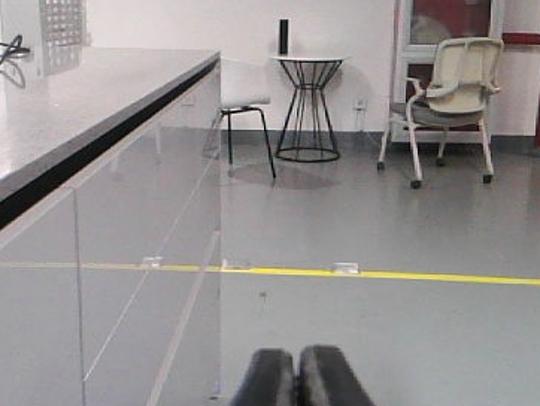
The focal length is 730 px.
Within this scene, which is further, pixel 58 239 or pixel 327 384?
pixel 58 239

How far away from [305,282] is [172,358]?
1.731m

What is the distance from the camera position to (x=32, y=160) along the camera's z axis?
0.587 metres

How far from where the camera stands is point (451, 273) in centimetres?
306.9

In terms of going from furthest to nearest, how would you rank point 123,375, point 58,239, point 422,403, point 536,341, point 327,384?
point 536,341
point 422,403
point 123,375
point 58,239
point 327,384

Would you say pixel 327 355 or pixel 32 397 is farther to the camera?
pixel 32 397

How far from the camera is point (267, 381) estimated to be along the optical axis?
0.336ft

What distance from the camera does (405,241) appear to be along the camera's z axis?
3.493m

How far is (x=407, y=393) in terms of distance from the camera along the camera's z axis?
6.936ft

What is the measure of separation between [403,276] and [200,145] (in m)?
1.711

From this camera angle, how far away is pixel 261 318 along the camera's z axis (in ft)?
8.478

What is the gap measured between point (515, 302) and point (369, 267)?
0.602 meters

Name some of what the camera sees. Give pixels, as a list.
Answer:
- small table [311, 105]

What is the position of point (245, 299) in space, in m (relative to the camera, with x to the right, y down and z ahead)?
(-0.093, 0.363, 2.768)

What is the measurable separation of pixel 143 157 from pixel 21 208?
0.381 metres

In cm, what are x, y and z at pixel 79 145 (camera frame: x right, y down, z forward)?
(-18.3, -5.5, 70.6)

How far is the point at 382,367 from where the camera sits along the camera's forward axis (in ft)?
7.432

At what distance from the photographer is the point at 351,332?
2504mm
